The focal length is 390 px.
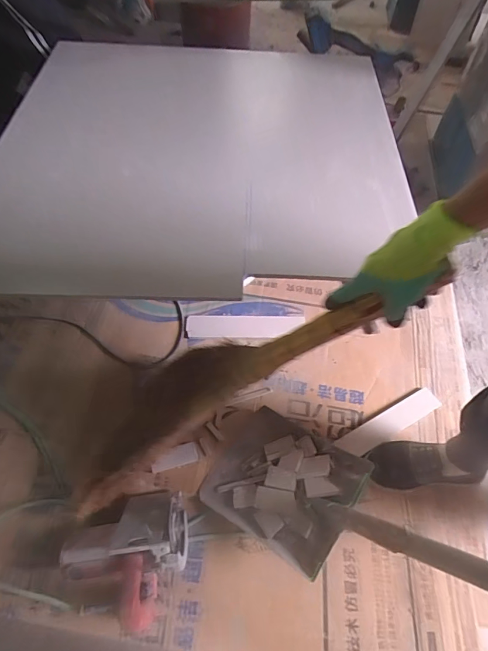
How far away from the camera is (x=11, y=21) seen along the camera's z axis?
0.893 metres

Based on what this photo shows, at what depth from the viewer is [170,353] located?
3.052 feet

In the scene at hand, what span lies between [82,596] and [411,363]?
31.76 inches

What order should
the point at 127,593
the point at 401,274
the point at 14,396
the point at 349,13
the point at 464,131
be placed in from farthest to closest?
the point at 349,13, the point at 464,131, the point at 14,396, the point at 127,593, the point at 401,274

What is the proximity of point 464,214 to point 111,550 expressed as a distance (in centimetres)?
65.7

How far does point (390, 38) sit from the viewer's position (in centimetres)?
170.2

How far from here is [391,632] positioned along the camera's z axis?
0.662m

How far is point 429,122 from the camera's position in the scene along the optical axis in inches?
55.34

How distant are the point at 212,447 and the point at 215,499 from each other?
0.102 metres

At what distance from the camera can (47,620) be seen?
64.0 cm

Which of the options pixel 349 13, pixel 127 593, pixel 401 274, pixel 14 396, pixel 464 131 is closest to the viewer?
pixel 401 274

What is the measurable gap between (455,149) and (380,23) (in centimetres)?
125.8

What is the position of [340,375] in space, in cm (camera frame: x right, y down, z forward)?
(22.6, 11.7, 90.7)

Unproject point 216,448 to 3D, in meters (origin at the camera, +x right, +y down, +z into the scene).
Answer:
(-0.058, 0.256, 0.809)

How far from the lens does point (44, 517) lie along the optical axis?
709 mm

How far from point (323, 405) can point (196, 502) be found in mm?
340

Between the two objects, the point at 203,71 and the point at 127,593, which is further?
the point at 203,71

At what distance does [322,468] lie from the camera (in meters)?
0.742

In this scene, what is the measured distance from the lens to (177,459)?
79.5 cm

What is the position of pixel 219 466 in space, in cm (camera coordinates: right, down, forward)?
(-4.9, 28.6, 79.0)

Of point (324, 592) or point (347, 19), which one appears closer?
point (324, 592)

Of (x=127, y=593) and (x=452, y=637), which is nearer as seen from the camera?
(x=127, y=593)

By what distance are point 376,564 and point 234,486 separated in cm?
29.4
